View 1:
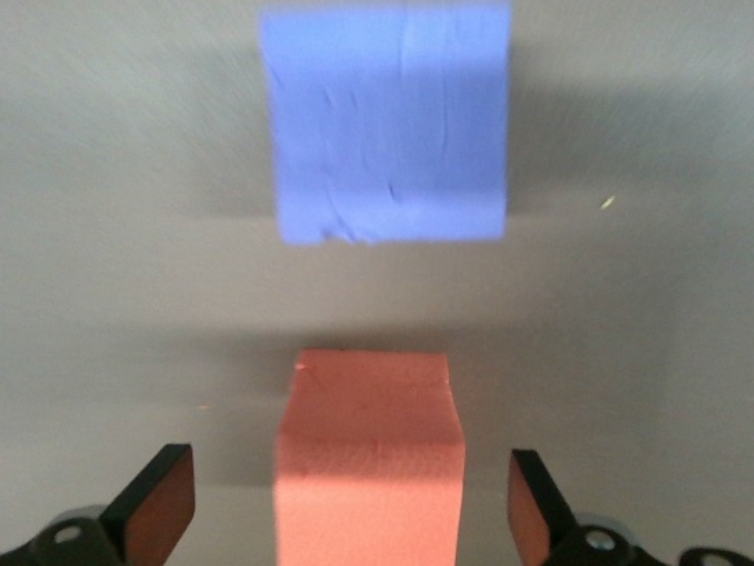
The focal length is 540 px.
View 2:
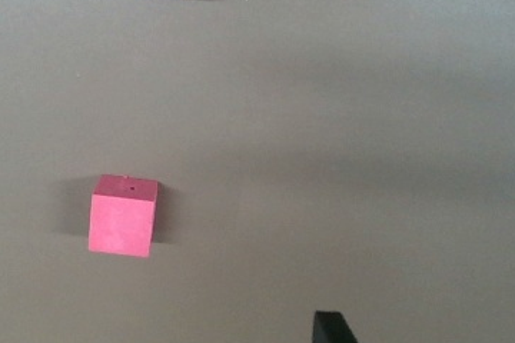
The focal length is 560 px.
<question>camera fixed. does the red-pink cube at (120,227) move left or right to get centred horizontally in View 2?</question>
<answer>right</answer>
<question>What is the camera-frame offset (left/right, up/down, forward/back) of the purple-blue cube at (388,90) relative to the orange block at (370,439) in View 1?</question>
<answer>0.01 m to the right / 0.10 m up / 0.03 m back</answer>
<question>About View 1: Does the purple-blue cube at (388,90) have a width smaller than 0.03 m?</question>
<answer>nope</answer>
